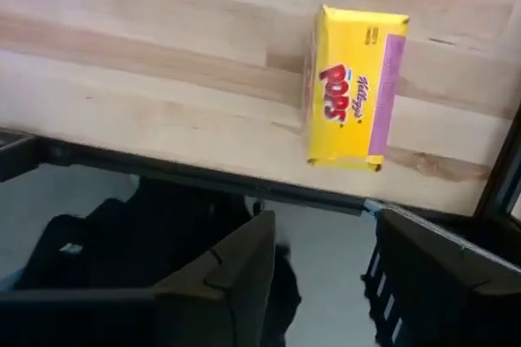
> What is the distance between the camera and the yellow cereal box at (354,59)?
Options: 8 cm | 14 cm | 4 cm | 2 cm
14 cm
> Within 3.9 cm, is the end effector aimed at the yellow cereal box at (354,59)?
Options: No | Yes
No
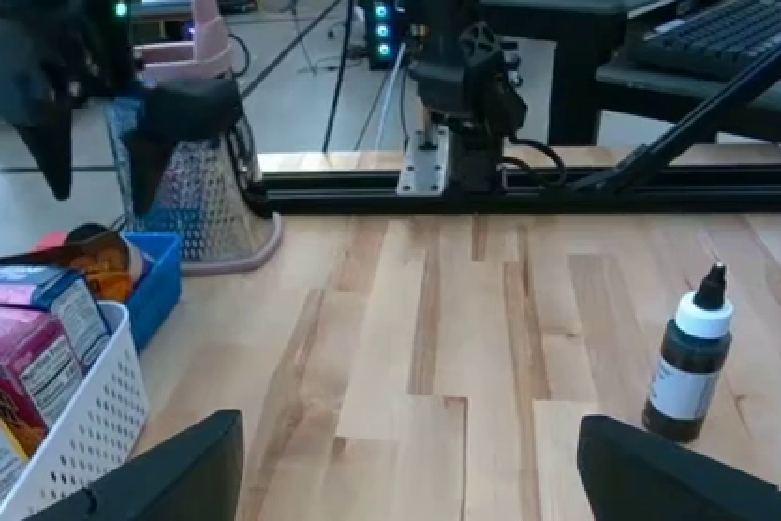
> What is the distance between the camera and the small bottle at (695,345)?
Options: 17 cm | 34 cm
34 cm
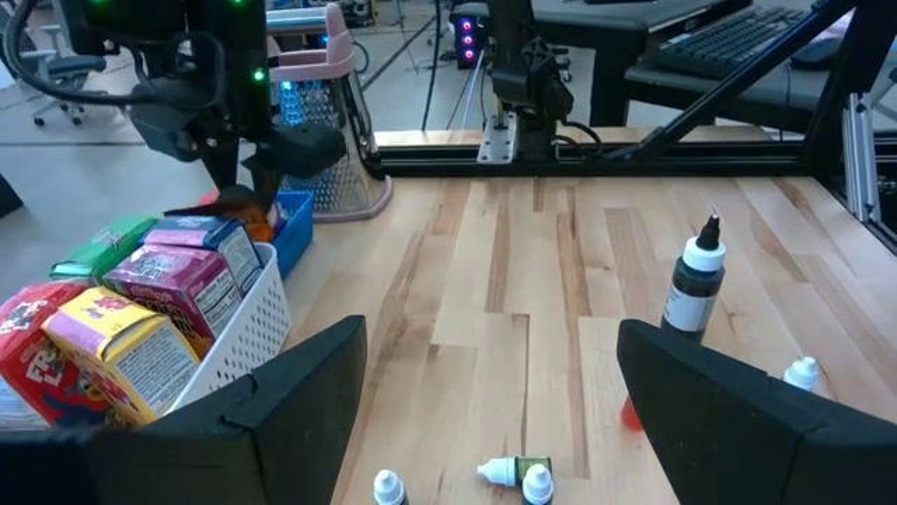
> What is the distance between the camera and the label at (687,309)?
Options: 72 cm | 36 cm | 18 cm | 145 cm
36 cm
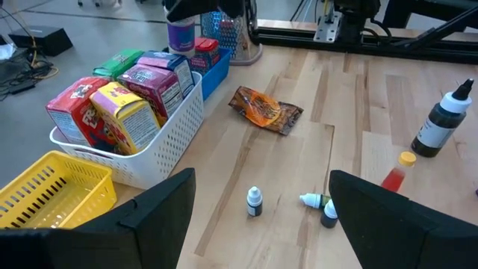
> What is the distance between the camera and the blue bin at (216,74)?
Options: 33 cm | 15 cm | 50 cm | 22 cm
50 cm
